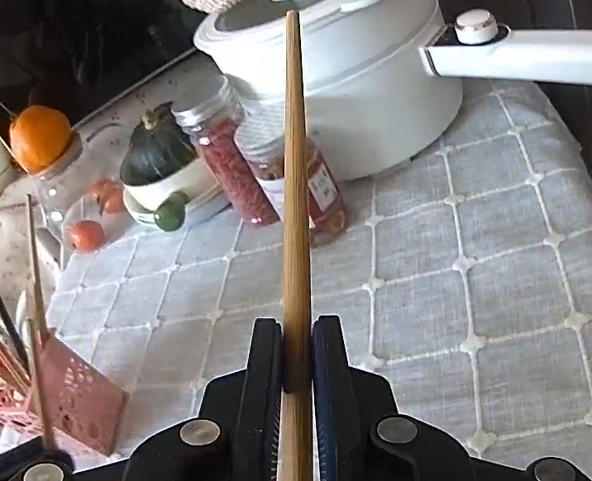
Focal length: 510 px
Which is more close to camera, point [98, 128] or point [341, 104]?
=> point [341, 104]
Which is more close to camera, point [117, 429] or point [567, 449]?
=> point [567, 449]
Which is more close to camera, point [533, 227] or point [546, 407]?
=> point [546, 407]
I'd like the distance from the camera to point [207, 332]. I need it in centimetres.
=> 43.5
